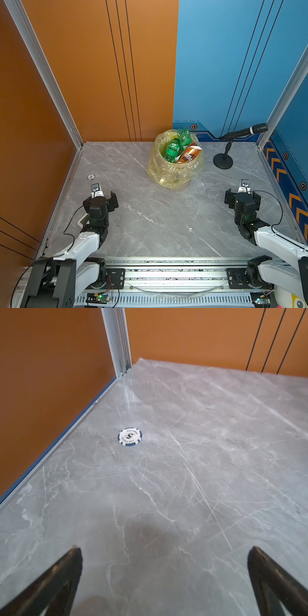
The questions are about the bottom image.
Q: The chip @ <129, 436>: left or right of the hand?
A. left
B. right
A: A
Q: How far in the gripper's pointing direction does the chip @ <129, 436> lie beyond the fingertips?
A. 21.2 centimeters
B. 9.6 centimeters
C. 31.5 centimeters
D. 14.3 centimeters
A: A
